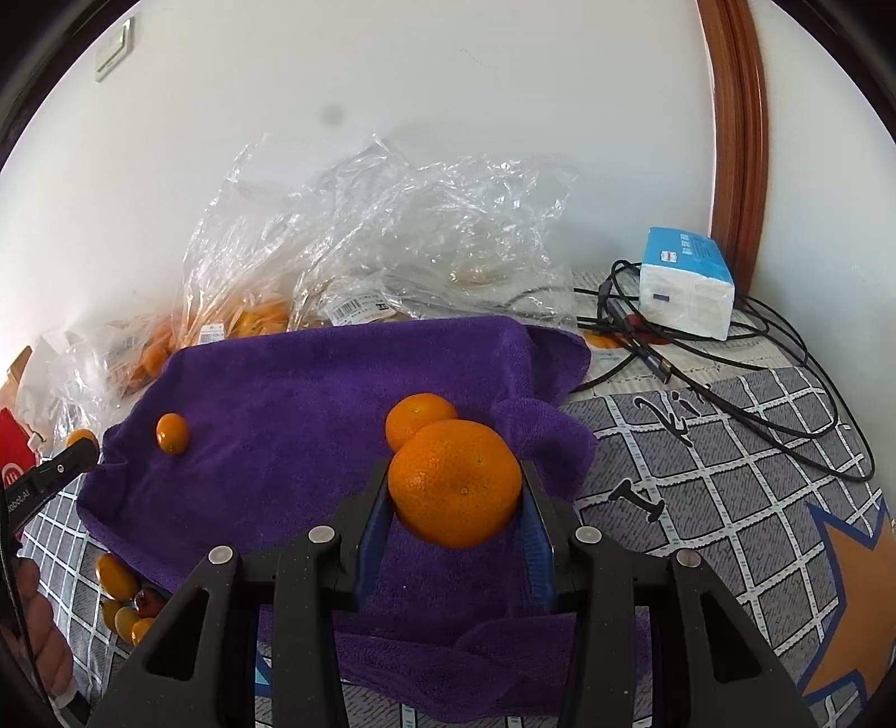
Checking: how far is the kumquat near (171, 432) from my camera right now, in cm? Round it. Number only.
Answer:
20
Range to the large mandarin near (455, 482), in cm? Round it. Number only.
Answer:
9
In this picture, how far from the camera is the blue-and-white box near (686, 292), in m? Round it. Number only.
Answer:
0.23
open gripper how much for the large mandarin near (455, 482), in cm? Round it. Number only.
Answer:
4
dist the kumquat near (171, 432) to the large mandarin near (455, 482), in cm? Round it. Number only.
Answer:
24
